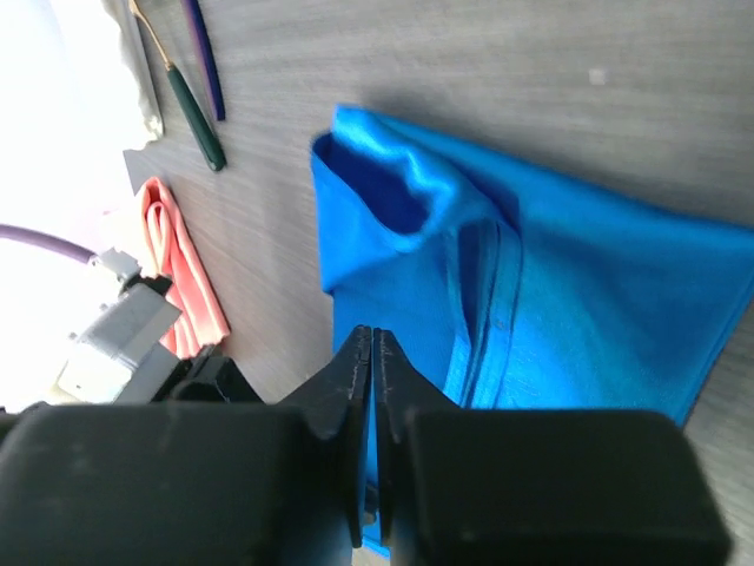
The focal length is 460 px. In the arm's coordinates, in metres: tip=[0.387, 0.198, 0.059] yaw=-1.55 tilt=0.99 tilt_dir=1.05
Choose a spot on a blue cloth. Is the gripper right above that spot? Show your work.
Blue cloth: pixel (533, 288)
Spot straight below the gripper: (448, 307)
Gap right in the picture ~ 0.031 m
Gap up in the picture ~ 0.019 m
Picture right, in the arm's axes = (cos(yaw), sin(yaw)) = (cos(-1.55), sin(-1.55)) = (0.021, -1.000)
Picture up, in the arm's axes = (-sin(yaw), cos(yaw)) = (1.000, 0.021)
Move = gap right * picture right + gap up * picture up = 0.031 * (0.021, -1.000) + 0.019 * (1.000, 0.021) = (0.020, -0.031) m
New position = tip + move = (0.387, 0.198) + (0.020, -0.031) = (0.407, 0.167) m
Distance to move = sqrt(0.020**2 + (-0.031)**2) = 0.037 m
Lined up (within 0.02 m)? 0.037 >= 0.02, so no
